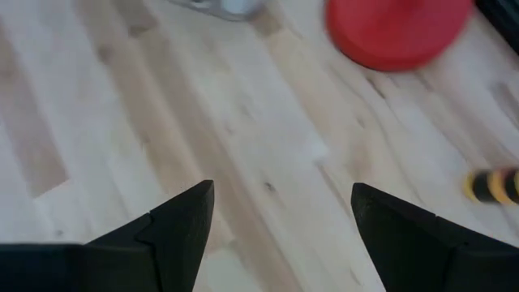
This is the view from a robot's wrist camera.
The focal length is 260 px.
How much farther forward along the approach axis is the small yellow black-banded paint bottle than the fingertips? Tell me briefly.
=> Still 0.108 meters.
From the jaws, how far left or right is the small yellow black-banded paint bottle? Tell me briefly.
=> Something like 0.193 meters to the right.
